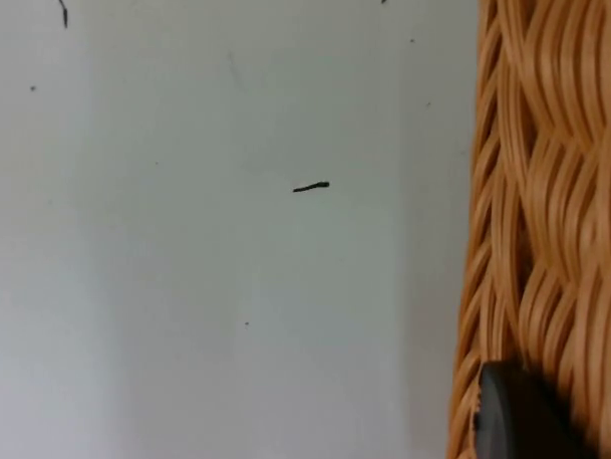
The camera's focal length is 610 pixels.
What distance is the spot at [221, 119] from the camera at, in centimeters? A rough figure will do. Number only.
21
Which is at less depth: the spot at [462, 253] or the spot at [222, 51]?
spot at [222, 51]
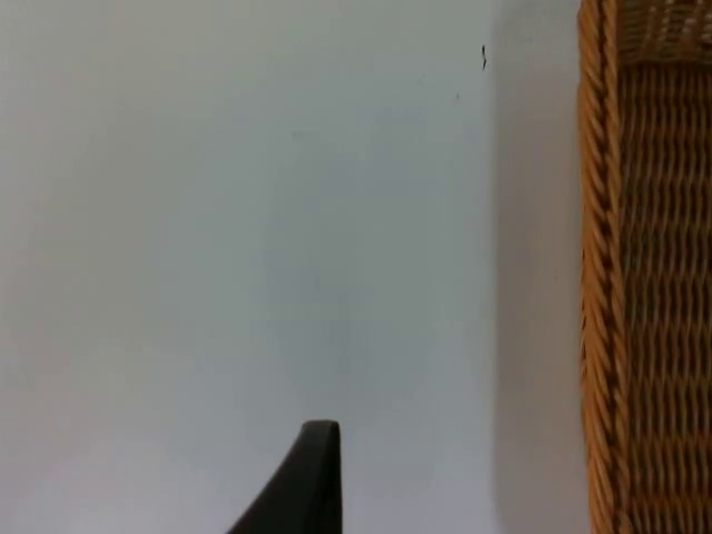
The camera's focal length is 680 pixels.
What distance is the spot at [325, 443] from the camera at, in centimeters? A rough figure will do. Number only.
13
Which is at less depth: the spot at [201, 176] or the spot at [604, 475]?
spot at [604, 475]
